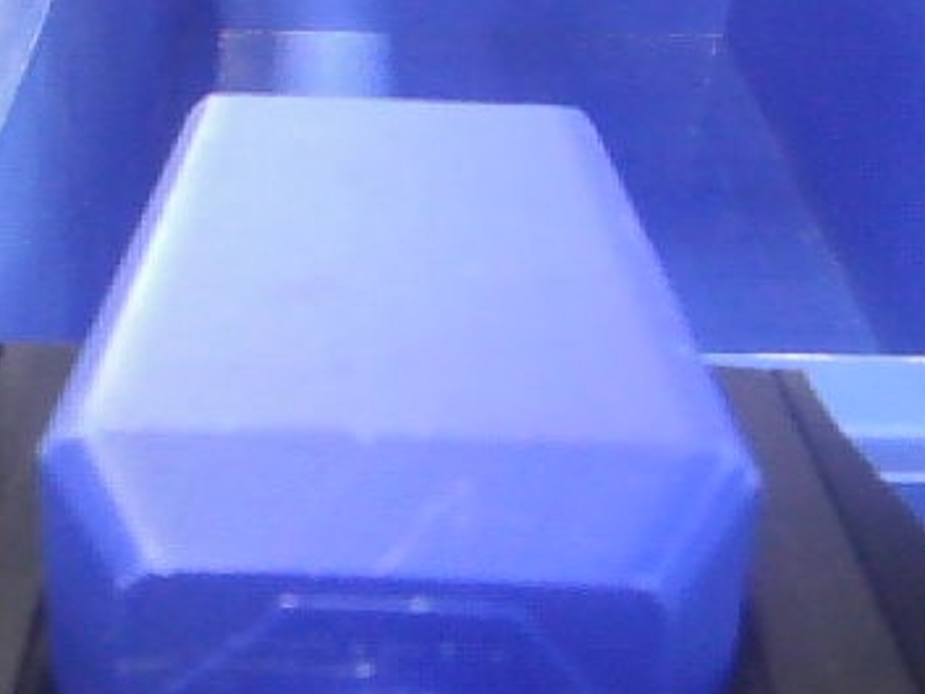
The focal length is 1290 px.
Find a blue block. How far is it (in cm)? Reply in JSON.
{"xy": [391, 462], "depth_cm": 7.3}
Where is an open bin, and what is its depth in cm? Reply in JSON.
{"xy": [902, 252], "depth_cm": 51.0}
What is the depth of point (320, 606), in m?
0.07
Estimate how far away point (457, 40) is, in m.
0.72
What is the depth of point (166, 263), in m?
0.09
